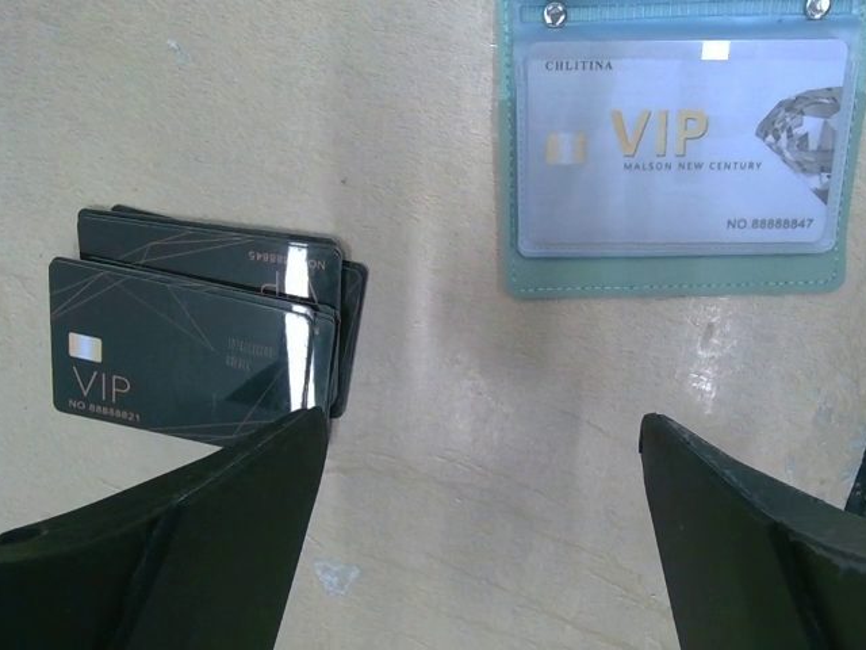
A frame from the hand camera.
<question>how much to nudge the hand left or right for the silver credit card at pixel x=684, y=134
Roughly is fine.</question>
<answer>My estimate is 58 mm right.</answer>
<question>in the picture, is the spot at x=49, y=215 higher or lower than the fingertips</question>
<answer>In the picture, the spot at x=49, y=215 appears higher than the fingertips.</answer>
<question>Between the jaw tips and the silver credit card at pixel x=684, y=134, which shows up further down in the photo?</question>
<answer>In the photo, the jaw tips appear further down.</answer>
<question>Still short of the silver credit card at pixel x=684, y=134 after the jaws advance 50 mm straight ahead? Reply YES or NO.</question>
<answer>YES</answer>
